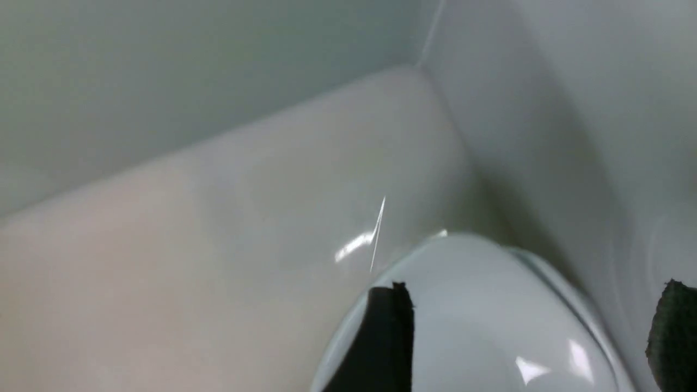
pixel (19, 81) depth from viewpoint = 20.2cm
pixel (593, 73) depth value = 19.2cm
pixel (298, 48) distance from pixel (138, 115) = 8.9cm
estimated depth of pixel (509, 113) = 24.8cm
distance from camera to pixel (477, 123) = 27.7cm
